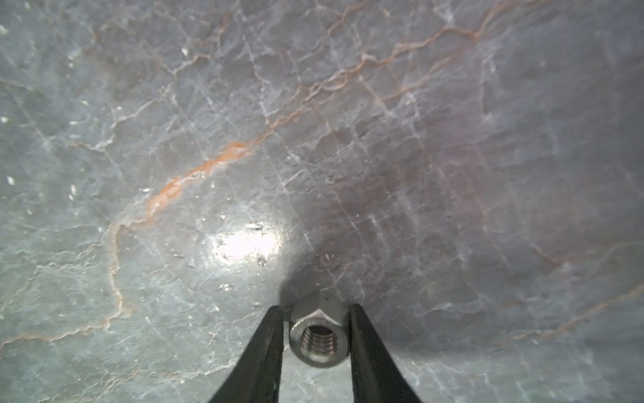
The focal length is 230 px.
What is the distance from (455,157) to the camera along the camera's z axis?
0.252ft

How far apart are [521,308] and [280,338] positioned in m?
0.094

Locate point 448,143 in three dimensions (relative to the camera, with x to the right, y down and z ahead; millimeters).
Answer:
(44, -16, 76)

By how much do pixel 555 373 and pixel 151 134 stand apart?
186 mm

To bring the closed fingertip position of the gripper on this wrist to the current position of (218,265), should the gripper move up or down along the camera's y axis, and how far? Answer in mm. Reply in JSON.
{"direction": "up", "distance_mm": 21}

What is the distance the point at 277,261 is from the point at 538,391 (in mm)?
122

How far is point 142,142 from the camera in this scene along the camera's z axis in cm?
8.9

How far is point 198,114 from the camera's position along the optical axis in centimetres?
8.4

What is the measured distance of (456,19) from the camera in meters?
0.067

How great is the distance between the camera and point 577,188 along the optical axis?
75 mm

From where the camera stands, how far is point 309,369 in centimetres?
10.7

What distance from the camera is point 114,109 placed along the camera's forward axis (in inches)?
3.45

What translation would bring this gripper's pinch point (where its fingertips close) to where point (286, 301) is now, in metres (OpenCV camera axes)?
(-0.012, -0.006, 0.005)

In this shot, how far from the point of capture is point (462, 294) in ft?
0.291

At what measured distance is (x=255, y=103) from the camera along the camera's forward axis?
80mm

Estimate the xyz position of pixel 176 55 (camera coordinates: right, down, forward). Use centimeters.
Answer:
(-5.0, -4.5, 8.0)

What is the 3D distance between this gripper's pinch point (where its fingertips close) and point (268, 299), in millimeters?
22

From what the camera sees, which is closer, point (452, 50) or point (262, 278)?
point (452, 50)

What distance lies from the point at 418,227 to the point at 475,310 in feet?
0.135

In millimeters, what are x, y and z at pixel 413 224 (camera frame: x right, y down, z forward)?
(36, 11, 84)

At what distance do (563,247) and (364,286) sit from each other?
7.1cm

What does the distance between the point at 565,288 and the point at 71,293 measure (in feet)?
0.719

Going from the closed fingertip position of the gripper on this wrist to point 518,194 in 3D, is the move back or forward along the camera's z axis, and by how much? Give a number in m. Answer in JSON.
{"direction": "back", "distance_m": 0.017}

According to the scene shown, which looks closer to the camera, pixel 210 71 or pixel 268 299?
pixel 210 71
